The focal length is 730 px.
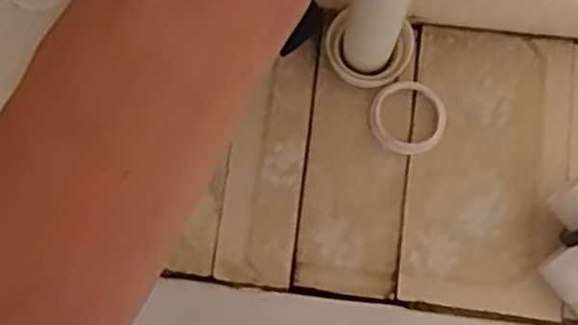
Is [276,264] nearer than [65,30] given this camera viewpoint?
No

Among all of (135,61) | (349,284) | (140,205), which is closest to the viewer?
(135,61)

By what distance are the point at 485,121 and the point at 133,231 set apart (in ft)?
1.78

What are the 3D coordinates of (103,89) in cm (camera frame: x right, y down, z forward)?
(-5.1, -2.0, 20.0)

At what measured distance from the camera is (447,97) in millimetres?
717

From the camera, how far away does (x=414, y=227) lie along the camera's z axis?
688mm

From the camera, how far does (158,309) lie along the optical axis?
2.199ft

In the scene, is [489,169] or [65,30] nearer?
[65,30]

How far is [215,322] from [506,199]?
0.29m

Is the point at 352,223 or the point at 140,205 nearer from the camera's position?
the point at 140,205

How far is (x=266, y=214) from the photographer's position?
2.265ft

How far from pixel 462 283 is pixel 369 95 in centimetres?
19.6

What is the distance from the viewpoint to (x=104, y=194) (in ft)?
0.69

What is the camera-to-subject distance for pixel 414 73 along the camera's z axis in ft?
2.36

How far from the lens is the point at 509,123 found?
2.322ft

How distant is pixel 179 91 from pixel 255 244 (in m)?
0.49

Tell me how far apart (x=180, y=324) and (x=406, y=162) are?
0.851ft

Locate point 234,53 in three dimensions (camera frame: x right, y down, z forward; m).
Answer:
(-0.015, -0.030, 0.204)

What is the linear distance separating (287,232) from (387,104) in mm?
156

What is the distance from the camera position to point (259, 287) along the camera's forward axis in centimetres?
68.1

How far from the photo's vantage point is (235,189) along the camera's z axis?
692mm

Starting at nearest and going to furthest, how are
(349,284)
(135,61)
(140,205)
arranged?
(135,61)
(140,205)
(349,284)

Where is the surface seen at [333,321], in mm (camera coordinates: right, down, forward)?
(41, 144, 672)
